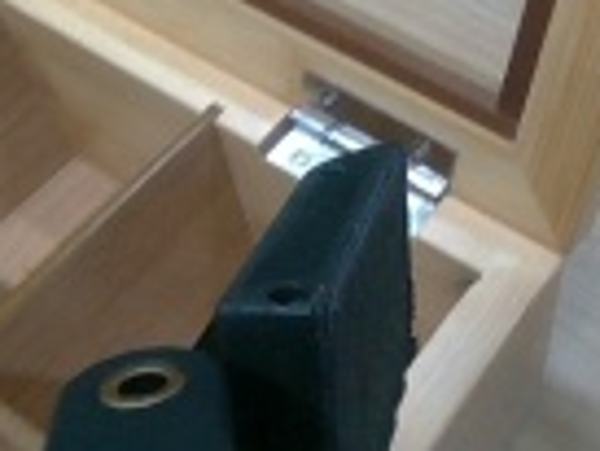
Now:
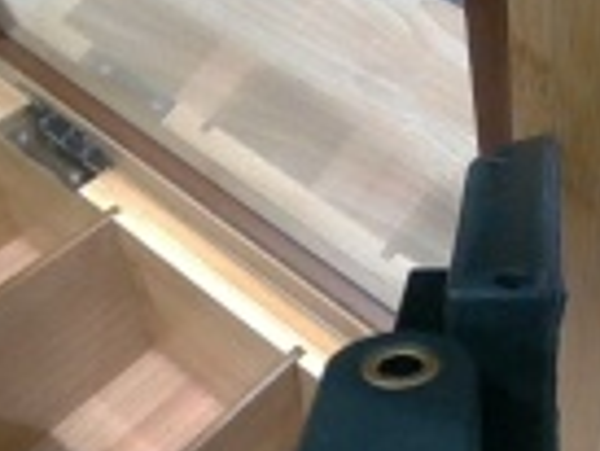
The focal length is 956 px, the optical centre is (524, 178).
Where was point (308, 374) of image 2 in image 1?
[235, 135]
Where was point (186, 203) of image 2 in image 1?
out of view
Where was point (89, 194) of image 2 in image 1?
out of view
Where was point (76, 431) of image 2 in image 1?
out of view
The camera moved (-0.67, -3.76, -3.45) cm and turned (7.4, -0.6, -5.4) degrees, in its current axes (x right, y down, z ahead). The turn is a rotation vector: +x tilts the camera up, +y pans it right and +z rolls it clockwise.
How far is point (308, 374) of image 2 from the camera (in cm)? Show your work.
Same point in image 1: (235, 135)
Lens distortion: small
Without the rotation = (235, 135) rotated by (-7.4, 0.6, 5.4) degrees = (245, 232)
Shift in y = 232 - 374 = -142 px
Pixels from centre = 232 - 178 = 54 px
Depth = (focal length * move down - pixels from centre * move ahead) / shift = (956 * (-3.76) - 54 * (-3.45)) / (-142) = (-3594.56 - (-186.3)) / (-142) = -3408.26 / (-142) = 24.0 cm
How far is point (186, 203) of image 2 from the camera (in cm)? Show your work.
Same point in image 1: out of view, so can't triangulate
Estimated depth ≈ 25.8 cm
